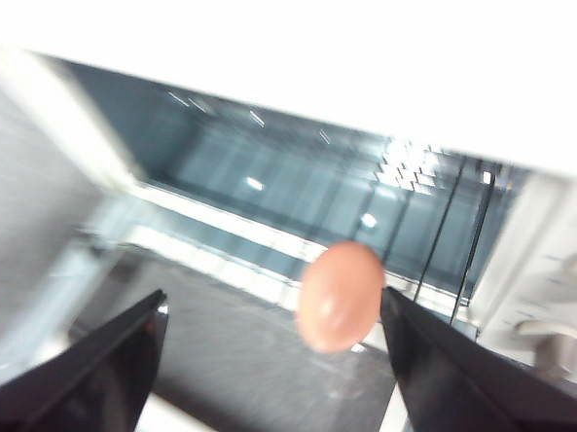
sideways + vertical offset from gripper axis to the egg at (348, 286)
right: 4.3 cm, then down: 6.8 cm
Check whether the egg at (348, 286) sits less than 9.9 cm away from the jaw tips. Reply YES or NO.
NO
